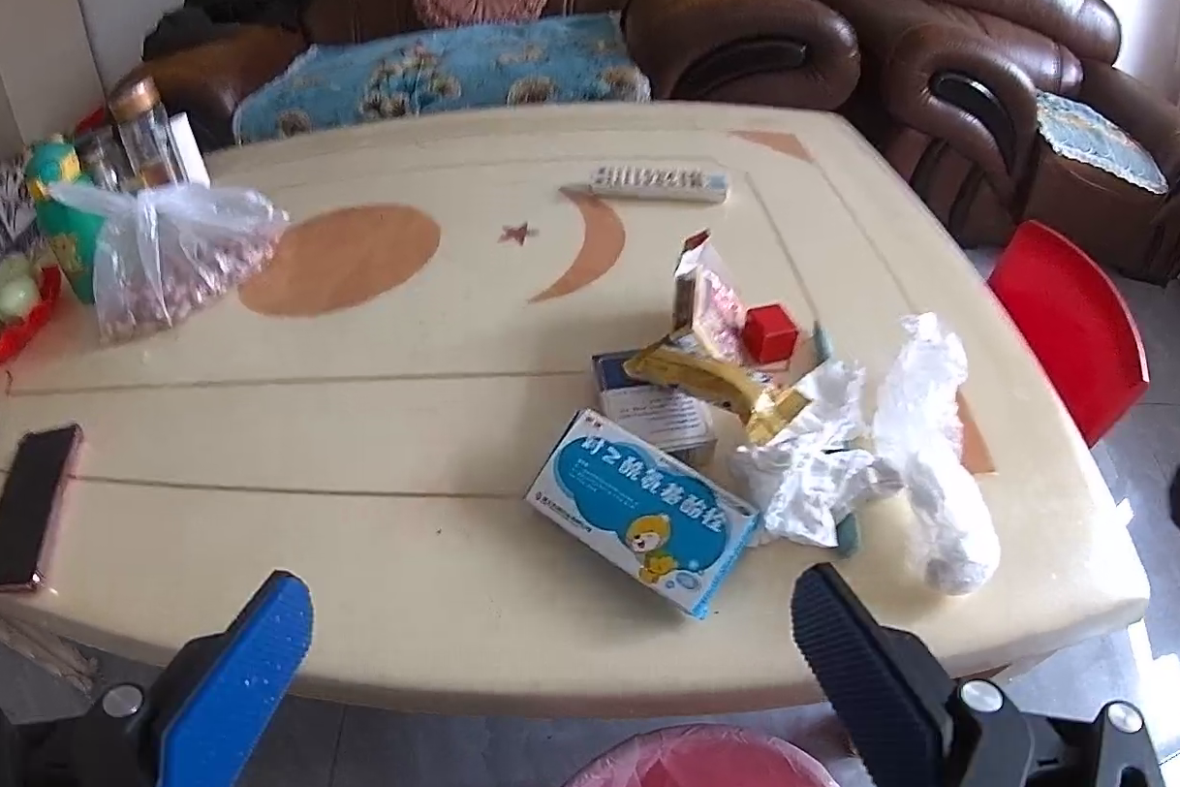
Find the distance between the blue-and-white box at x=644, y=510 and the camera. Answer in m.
That's 0.299m.
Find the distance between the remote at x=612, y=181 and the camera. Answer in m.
That's 0.574m.
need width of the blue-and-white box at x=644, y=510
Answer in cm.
roughly 6.2cm
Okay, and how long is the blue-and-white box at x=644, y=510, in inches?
That's around 4.5in.
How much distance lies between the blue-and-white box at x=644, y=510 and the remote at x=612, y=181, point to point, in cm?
Looks like 39.4cm.
